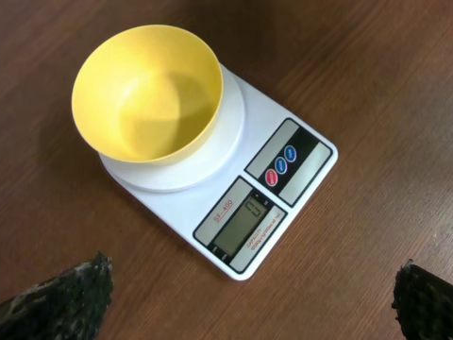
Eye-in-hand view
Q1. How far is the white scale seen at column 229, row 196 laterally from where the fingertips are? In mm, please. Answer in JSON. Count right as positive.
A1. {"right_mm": -25}

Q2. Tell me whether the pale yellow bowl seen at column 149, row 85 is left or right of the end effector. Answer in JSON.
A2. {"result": "left"}

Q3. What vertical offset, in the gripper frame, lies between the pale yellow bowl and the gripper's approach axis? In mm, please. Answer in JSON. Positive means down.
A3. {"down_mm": -18}

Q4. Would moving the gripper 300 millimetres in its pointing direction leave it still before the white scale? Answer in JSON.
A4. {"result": false}

